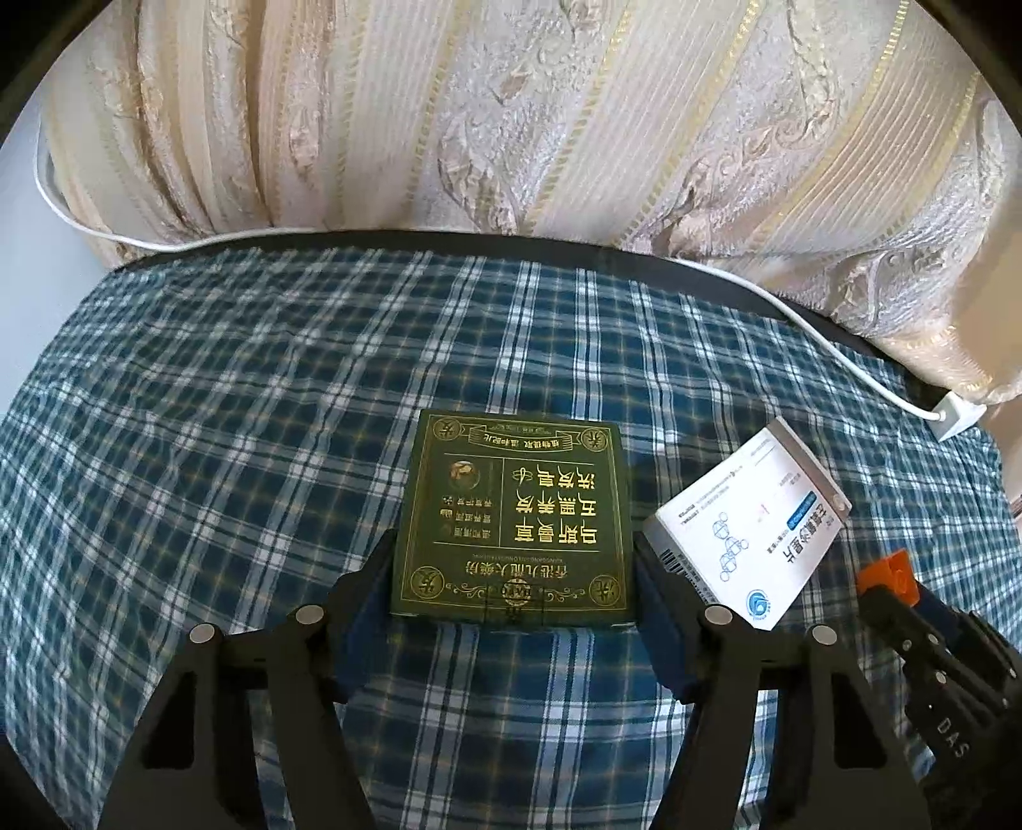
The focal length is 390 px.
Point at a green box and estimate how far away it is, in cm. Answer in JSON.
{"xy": [516, 523], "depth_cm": 10.5}
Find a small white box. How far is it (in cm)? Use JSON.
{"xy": [750, 531], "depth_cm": 12.4}
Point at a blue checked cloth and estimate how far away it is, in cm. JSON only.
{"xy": [207, 442], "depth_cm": 14.9}
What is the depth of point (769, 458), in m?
0.147
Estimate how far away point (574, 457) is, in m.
0.118
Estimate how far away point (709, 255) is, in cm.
26.1
